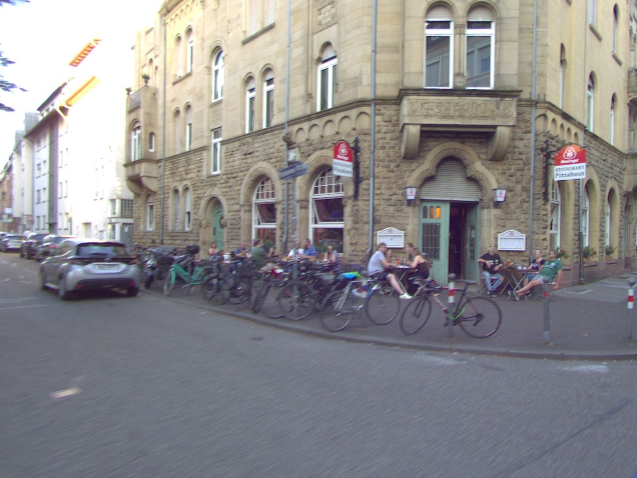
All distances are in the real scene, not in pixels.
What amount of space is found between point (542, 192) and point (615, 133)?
941 cm

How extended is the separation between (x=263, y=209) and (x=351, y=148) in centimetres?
622

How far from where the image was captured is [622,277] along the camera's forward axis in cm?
1620

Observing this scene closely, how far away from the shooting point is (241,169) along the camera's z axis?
55.6ft

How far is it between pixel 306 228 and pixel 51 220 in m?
37.4

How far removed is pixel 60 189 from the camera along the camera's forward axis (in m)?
40.3

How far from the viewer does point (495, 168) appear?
1169 cm

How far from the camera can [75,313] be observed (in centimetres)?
846

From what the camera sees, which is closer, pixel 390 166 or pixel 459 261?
pixel 390 166

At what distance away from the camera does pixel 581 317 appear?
8155 millimetres

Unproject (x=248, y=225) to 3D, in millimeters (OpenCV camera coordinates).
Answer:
(-2769, -519, 16782)

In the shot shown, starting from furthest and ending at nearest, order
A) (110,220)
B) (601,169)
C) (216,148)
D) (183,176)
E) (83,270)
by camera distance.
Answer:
(110,220), (183,176), (216,148), (601,169), (83,270)

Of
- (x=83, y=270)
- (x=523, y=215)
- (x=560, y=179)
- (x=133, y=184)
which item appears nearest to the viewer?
(x=83, y=270)

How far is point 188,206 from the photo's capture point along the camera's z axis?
20.9 meters

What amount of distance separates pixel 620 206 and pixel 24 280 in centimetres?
2357

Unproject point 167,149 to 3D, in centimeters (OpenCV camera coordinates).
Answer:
(-793, -456, 2235)

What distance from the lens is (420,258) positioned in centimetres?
1061

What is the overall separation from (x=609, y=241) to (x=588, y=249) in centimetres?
430

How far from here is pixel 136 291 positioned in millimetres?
12340

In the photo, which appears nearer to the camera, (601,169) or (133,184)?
(601,169)

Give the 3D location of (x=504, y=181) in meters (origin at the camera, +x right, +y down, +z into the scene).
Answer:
(5.28, -1.57, 11.65)

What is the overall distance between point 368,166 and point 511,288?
5.05m

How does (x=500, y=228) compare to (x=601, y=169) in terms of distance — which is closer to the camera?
(x=500, y=228)
